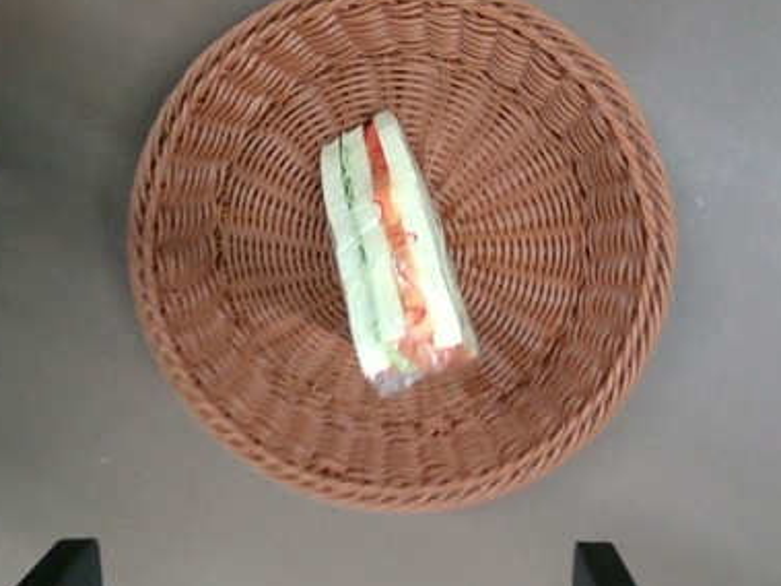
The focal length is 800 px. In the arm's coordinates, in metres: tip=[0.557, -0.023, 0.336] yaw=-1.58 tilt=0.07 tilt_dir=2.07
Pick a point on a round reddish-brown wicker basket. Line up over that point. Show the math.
Round reddish-brown wicker basket: at (563, 327)
Spot straight below the gripper: (400, 321)
Offset right in the picture ≈ 0.090 m
Offset up in the picture ≈ -0.029 m
Picture right, in the arm's axes = (cos(yaw), sin(yaw)) = (cos(-1.58), sin(-1.58)) = (-0.009, -1.000)
Picture up, in the arm's axes = (-sin(yaw), cos(yaw)) = (1.000, -0.009)
Move = offset right × picture right + offset up × picture up = 0.090 × (-0.009, -1.000) + (-0.029) × (1.000, -0.009) = (-0.030, -0.090) m
Goal = tip + move = (0.557, -0.023) + (-0.030, -0.090) = (0.527, -0.113) m
Length of the move = √((-0.030)² + (-0.090)²) = 0.095 m
Already lined up (within 0.02 m)? 0.095 ≥ 0.02, so no
